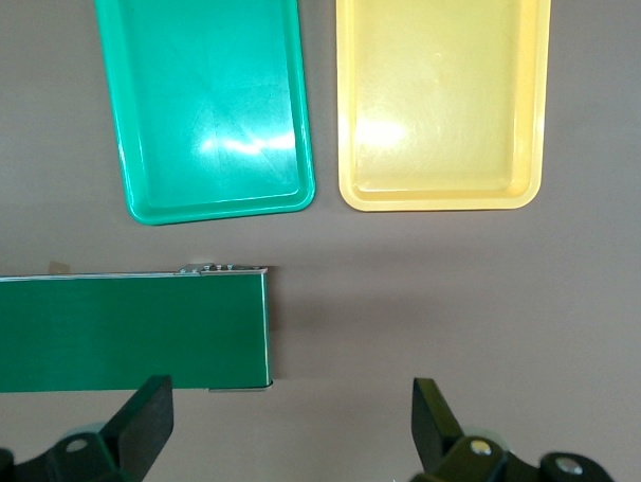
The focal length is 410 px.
From where this photo was taken, how far away is the spot at column 144, row 68?
Options: 54.3 cm | 24.7 cm
54.3 cm

What is the Euclidean distance between the spot at column 205, row 45 and the spot at column 140, row 120?
Options: 89.7 cm | 25.2 cm | 13.4 cm | 47.6 cm
13.4 cm

what is distance of the spot at column 122, row 23 to the camera
Options: 53.3 cm | 18.7 cm | 31.6 cm
53.3 cm

I'd like the distance from the camera to the spot at column 233, row 206.
Options: 55.4 cm | 216.1 cm | 109.5 cm
55.4 cm

Estimate the camera's range to the spot at column 475, row 232.
Options: 56.6 cm | 222.8 cm | 28.6 cm | 112.3 cm
56.6 cm

depth from camera for the spot at column 205, row 45
Options: 12.6 cm | 110.9 cm | 26.0 cm | 53.7 cm
53.7 cm

please estimate depth for the spot at column 140, row 120
Options: 33.8 cm | 20.6 cm | 55.3 cm
55.3 cm

Calculate the distance from the spot at column 233, row 206 to the spot at column 144, row 68.
Options: 21.8 cm | 10.0 cm | 14.7 cm
21.8 cm

